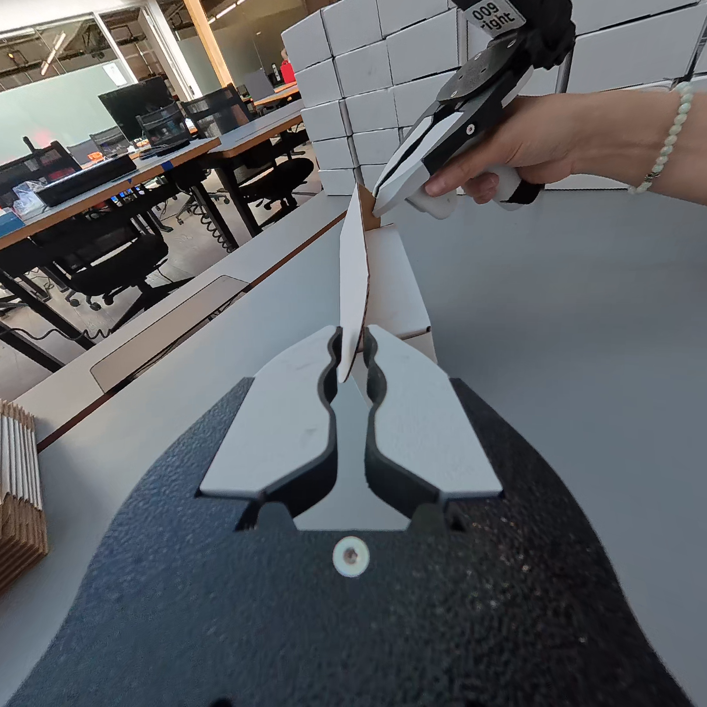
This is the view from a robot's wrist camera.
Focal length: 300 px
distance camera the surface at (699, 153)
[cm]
20.5 cm

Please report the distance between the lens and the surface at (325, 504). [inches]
8.7 in

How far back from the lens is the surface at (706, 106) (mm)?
195 mm

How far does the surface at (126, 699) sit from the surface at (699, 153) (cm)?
36.3 cm

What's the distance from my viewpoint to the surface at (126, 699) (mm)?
36 mm

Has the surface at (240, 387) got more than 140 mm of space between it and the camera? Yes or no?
No

